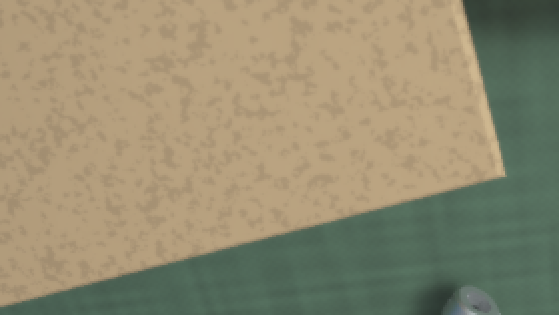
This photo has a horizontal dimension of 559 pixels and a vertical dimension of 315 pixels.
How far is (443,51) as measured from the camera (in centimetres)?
6.8

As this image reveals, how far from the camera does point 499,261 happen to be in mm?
123

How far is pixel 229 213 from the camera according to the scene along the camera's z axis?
0.081 metres

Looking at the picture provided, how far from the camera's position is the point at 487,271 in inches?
4.90

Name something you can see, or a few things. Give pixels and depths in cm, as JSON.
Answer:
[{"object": "box", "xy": [97, 59], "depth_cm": 7.5}]
